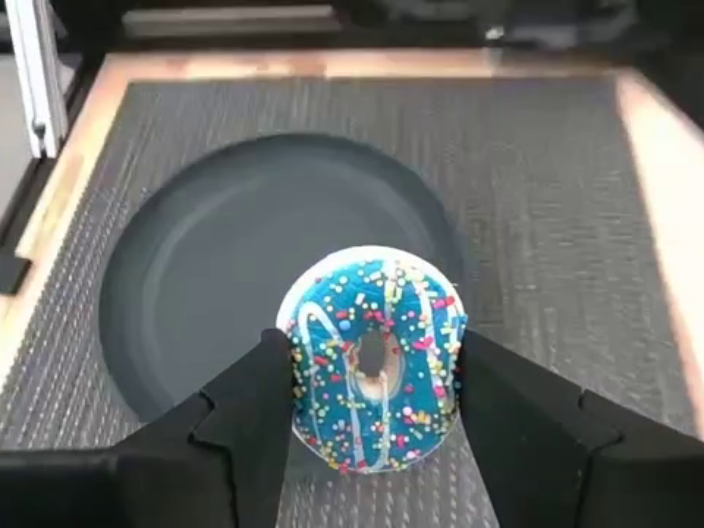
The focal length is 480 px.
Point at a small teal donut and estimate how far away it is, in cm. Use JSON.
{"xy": [374, 423], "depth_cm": 10.0}
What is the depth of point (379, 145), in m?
0.306
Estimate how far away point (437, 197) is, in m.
0.260
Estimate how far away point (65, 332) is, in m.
0.266
